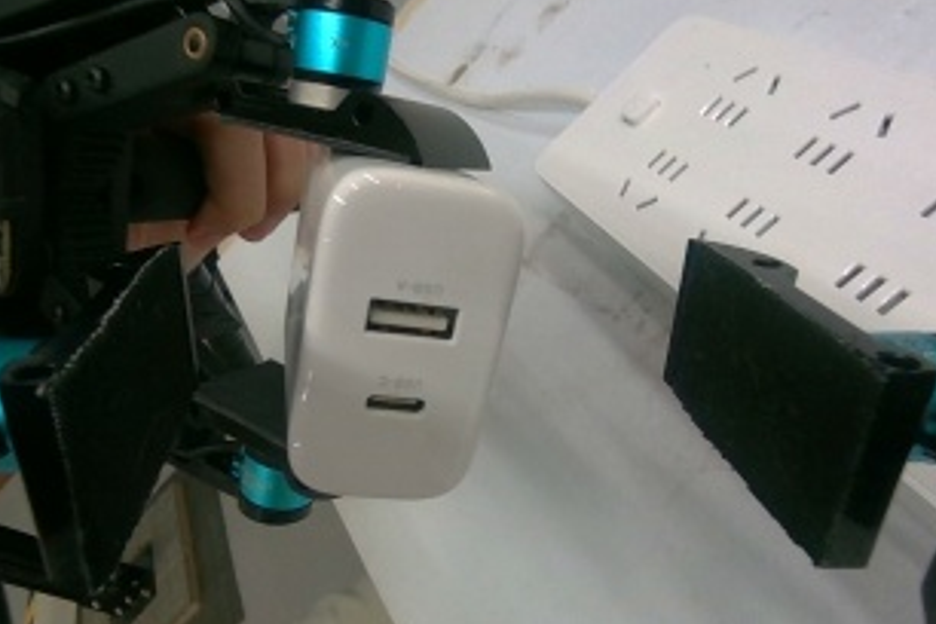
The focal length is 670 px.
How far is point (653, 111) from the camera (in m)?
0.250
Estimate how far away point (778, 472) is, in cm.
8.6
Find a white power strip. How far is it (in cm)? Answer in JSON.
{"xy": [754, 142], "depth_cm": 21.1}
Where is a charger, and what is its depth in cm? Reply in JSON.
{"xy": [408, 252], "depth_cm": 8.5}
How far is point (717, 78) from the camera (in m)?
0.236
